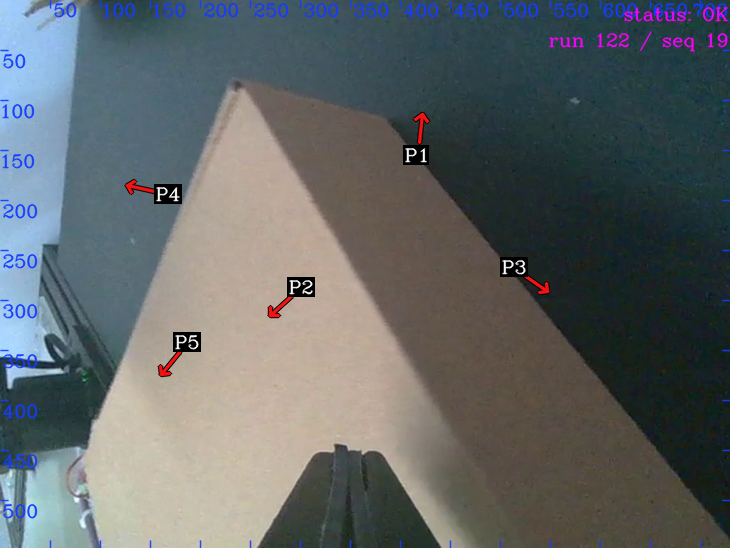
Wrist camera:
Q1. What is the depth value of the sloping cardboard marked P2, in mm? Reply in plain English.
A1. Approximately 140 mm.

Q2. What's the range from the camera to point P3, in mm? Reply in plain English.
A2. About 149 mm from the camera.

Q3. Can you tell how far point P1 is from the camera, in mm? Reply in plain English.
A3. Looks like 185 mm.

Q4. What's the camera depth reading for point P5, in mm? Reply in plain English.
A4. Its depth is about 193 mm.

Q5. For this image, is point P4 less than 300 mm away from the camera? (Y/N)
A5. N.

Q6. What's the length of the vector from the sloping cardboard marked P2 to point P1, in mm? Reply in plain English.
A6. They're about 89 mm apart.

